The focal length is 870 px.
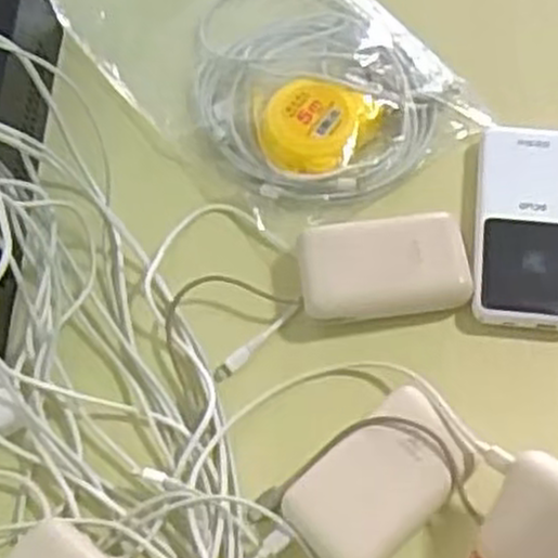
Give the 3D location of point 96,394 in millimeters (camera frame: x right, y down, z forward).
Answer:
(-108, 70, 537)

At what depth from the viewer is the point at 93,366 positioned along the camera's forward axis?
545 millimetres

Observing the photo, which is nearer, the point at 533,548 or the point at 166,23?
the point at 533,548

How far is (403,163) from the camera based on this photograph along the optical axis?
0.585 meters

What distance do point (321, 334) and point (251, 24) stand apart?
10.24 inches

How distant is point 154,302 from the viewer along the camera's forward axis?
0.558 metres

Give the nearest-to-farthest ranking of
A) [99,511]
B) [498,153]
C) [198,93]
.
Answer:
[99,511]
[498,153]
[198,93]

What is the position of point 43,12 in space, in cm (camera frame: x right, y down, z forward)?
(-17.1, -19.6, 65.5)

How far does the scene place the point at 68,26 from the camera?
671 mm

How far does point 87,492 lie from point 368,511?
16.1 cm

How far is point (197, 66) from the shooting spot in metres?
0.643

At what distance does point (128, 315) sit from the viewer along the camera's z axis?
55.9 centimetres

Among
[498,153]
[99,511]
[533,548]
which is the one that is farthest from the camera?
[498,153]

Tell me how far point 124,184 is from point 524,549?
416 millimetres

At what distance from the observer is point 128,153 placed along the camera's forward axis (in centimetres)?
67.9

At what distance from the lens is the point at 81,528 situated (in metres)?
0.485

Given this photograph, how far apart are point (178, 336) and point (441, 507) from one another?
0.618 feet

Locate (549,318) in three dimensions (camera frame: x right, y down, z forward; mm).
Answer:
(164, 23, 513)

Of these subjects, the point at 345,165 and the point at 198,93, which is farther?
the point at 198,93

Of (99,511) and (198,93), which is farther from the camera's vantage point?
(198,93)

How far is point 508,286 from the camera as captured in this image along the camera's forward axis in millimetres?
522

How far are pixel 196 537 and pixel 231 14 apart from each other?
1.286 ft

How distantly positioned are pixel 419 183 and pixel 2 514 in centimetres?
32.7
